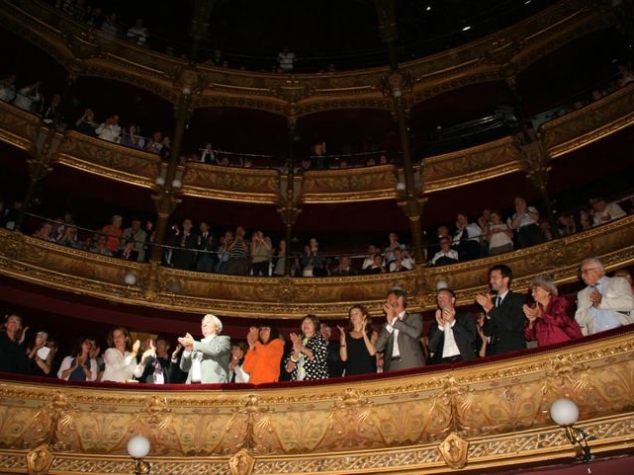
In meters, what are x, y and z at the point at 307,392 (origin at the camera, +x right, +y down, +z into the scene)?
(-0.11, 1.71, 6.64)

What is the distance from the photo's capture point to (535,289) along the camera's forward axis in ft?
20.4

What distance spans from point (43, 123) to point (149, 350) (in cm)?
935

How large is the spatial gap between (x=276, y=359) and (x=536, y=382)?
307cm

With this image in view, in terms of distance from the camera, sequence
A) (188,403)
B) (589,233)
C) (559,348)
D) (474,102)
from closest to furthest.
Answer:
(559,348)
(188,403)
(589,233)
(474,102)

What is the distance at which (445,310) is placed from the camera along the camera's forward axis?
6471 mm

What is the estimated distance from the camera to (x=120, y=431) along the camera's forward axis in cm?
667

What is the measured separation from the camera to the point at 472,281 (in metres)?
13.7

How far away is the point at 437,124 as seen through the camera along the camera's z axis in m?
18.9

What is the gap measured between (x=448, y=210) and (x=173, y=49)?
9987mm

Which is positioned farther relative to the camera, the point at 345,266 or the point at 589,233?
the point at 345,266

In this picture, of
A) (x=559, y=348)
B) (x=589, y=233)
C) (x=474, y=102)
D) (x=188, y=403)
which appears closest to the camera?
(x=559, y=348)

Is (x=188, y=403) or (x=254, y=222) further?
(x=254, y=222)

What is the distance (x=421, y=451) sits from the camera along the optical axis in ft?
19.8

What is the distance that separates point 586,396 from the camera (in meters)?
5.52

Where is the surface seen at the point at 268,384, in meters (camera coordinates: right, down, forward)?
(-0.54, 1.65, 6.75)

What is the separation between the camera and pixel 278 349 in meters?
7.45

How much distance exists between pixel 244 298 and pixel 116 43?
821 centimetres

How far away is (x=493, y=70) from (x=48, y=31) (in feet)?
38.9

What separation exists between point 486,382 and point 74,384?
14.8 ft

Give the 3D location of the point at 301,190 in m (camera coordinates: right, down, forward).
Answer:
(-0.44, -1.31, 16.68)

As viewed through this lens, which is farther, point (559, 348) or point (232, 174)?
point (232, 174)

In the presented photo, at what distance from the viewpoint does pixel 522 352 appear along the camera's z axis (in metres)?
5.81
